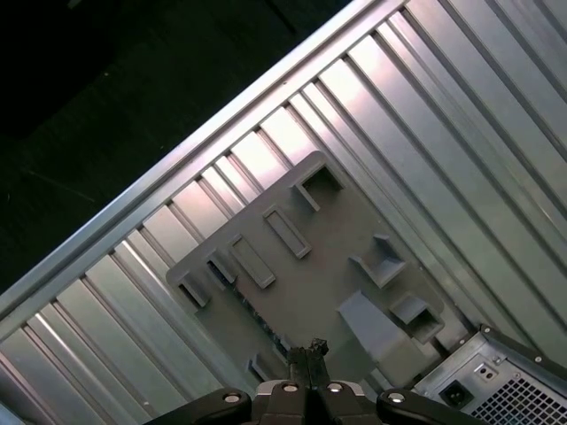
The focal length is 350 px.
Of the grey tray located at column 311, row 266 and the spot at pixel column 108, row 121, the one in front from the camera's view is the grey tray located at column 311, row 266.
Seen from the camera, the spot at pixel column 117, row 125 lies at a depth of 1141 mm.
Looking through the camera, the spot at pixel column 205, row 374 is about 367 mm away.
Taking the spot at pixel column 273, row 318 as the reference, the spot at pixel column 73, row 102 is farther away by 775 mm.
The grey tray located at column 311, row 266 and the spot at pixel column 117, row 125 are 1028 mm apart.
The straight-line distance between the spot at pixel column 273, row 318 and the spot at pixel column 73, row 102 is 1133 mm.
The scene depth at the spot at pixel column 401, row 190 is 370 mm.
